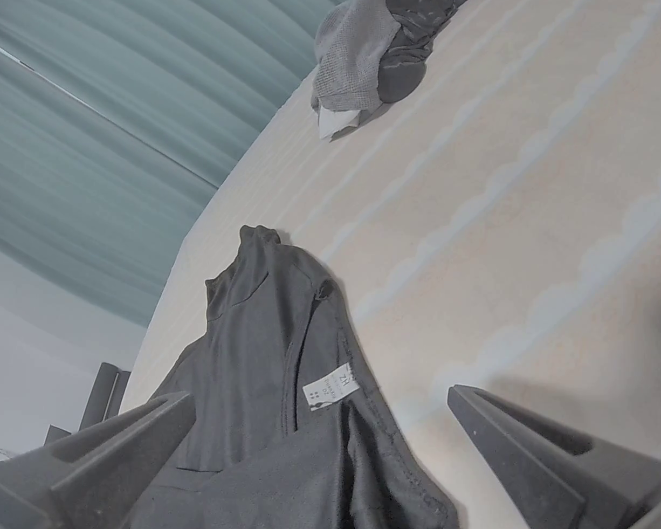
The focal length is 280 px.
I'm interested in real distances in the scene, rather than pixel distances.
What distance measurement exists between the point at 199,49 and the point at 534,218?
5.233 feet

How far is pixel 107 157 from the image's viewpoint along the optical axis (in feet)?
4.213

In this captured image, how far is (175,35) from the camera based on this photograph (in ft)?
3.268

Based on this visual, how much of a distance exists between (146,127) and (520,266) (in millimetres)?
1747

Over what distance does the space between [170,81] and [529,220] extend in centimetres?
164.8

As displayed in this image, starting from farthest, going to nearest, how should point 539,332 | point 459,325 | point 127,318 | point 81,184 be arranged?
1. point 127,318
2. point 81,184
3. point 459,325
4. point 539,332

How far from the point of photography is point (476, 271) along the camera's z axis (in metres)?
0.138

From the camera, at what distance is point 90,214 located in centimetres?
146.7

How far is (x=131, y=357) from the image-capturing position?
2014 mm

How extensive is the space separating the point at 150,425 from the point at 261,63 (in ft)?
5.155

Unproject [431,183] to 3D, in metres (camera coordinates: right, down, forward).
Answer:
(0.074, -0.059, 0.194)

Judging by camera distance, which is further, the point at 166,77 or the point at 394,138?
the point at 166,77

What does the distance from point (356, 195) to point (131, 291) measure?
238.7 centimetres

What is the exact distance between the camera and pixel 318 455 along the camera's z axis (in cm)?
13.7

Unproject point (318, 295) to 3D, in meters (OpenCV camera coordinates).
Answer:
(-0.009, 0.024, 0.216)

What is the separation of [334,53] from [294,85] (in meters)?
1.236

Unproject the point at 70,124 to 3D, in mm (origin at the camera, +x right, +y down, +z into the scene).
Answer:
(-1480, -793, 1095)

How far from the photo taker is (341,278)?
0.729 ft

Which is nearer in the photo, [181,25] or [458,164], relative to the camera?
[458,164]

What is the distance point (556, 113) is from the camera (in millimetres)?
131

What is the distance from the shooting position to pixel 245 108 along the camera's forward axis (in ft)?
4.313

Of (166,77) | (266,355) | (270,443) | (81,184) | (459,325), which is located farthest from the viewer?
(81,184)

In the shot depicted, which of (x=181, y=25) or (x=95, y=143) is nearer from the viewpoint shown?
(x=181, y=25)
